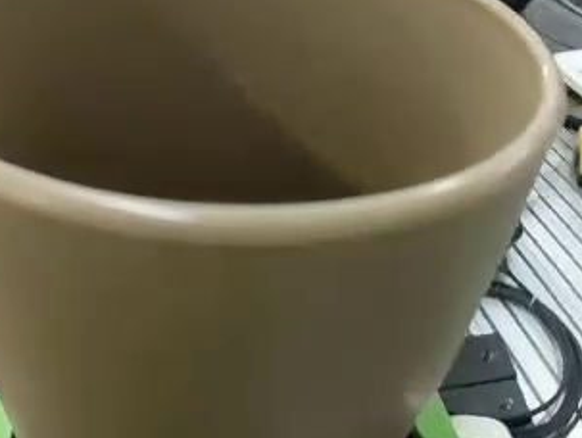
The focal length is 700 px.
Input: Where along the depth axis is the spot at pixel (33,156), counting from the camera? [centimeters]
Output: 10
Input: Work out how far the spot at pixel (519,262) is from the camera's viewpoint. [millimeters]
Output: 791
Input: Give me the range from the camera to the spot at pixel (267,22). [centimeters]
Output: 11
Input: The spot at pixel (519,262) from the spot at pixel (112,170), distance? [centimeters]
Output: 74
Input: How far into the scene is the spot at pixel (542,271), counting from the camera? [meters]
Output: 0.78
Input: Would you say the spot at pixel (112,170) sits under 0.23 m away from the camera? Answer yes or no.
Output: Yes
